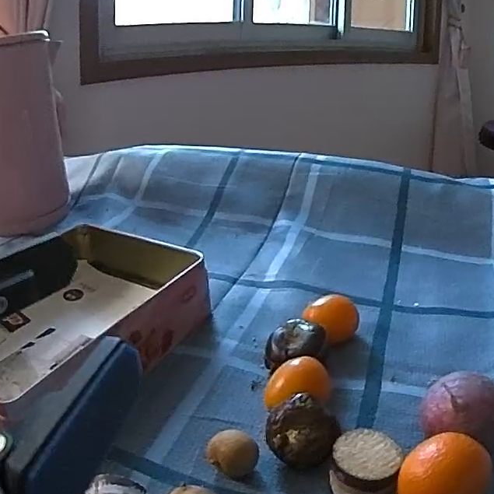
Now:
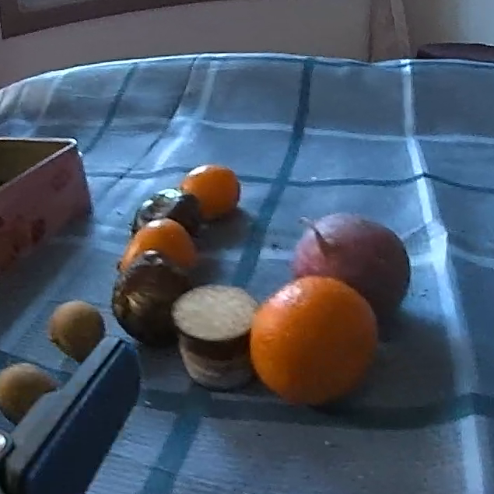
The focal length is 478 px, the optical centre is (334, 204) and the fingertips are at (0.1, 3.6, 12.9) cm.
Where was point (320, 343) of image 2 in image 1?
[457, 488]
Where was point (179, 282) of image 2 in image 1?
[328, 422]
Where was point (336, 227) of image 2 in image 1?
[464, 389]
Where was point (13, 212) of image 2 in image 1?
[149, 326]
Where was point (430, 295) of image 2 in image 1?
out of view
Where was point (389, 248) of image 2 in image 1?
out of view
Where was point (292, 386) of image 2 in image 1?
out of view
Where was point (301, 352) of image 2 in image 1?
[441, 493]
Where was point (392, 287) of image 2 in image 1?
out of view
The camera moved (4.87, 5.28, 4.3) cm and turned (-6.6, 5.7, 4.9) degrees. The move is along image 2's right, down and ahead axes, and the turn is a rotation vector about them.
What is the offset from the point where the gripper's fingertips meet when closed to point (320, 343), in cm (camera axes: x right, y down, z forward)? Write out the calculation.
In image 1: (457, 488)
Lens distortion: too large to triangulate
Estimated depth ≈ 15.0 cm
Right of the camera ≈ -0.5 cm
Down from the camera ≈ 4.5 cm
From the fingertips = (right, down, depth) − fingertips = (-0.5, 4.5, 15.0) − (0.1, 3.6, 12.9) = (-0.6, 0.9, 2.1) cm
Between the fingers? no
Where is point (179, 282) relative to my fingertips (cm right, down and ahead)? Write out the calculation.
In image 1: (328, 422)
Lens distortion: too large to triangulate
Estimated depth ≈ 19.4 cm
Right of the camera ≈ -6.6 cm
Down from the camera ≈ 3.3 cm
From the fingertips = (right, down, depth) − fingertips = (-6.6, 3.3, 19.4) − (0.1, 3.6, 12.9) = (-6.7, -0.3, 6.5) cm
Between the fingers? no
